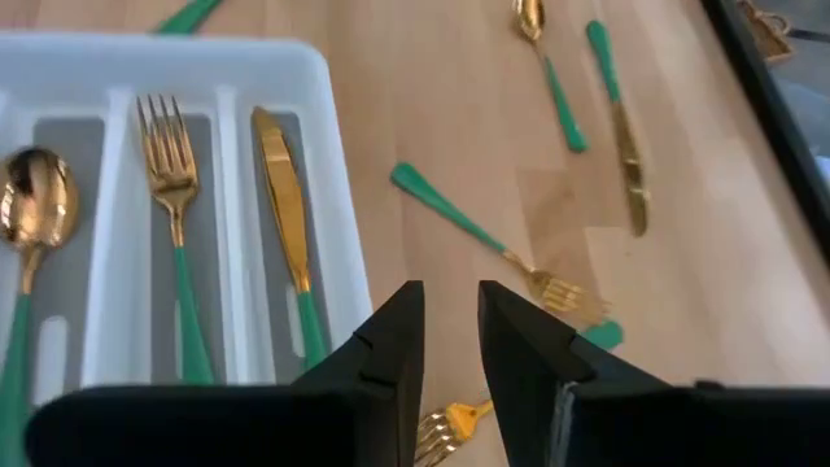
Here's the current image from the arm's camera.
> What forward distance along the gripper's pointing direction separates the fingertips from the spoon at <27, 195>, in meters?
About 0.110 meters.
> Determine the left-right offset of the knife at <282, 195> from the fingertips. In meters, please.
0.094 meters left.
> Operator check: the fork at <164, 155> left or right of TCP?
Left.
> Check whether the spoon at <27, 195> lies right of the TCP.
No.
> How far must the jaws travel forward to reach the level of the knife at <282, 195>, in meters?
About 0.161 meters.
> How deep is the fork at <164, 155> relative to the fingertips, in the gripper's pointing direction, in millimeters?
About 159 millimeters.
